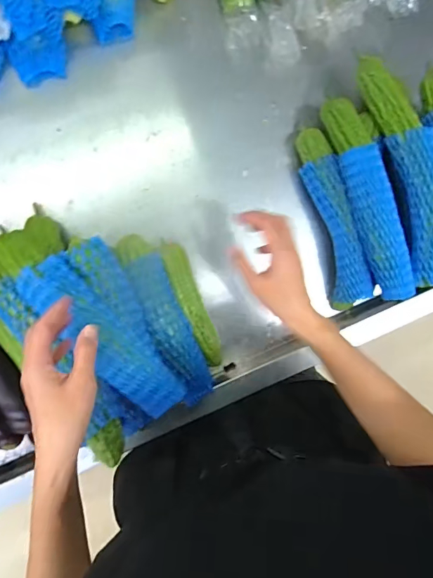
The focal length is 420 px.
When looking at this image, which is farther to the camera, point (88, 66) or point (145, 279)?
point (88, 66)

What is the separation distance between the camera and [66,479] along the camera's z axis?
353 millimetres

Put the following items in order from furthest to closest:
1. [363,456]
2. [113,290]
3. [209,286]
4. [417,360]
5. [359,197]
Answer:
[417,360]
[209,286]
[359,197]
[113,290]
[363,456]

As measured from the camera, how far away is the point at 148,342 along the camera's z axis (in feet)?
1.811

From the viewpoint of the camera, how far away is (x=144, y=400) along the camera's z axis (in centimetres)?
49.0

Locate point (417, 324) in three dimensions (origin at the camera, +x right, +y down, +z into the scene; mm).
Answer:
(733, 129, 1519)

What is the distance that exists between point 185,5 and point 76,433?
0.650 m

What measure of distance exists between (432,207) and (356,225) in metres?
0.110

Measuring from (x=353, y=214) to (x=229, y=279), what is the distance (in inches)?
8.79

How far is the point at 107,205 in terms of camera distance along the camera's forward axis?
664 millimetres

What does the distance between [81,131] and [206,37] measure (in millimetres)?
256

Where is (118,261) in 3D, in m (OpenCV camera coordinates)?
(-0.133, -0.038, 0.567)

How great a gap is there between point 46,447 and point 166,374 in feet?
0.585

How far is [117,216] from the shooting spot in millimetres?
667

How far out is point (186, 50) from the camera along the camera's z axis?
691mm

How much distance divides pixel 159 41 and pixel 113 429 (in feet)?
1.980

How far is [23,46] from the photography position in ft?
1.915

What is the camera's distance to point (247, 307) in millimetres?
707

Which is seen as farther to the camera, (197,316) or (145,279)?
(197,316)

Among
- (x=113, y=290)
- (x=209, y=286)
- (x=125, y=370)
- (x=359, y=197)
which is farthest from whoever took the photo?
(x=209, y=286)

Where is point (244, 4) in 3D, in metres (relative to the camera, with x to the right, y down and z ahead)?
(0.043, -0.425, 0.623)

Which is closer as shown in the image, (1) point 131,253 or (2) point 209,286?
(1) point 131,253

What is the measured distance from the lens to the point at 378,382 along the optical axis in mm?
419
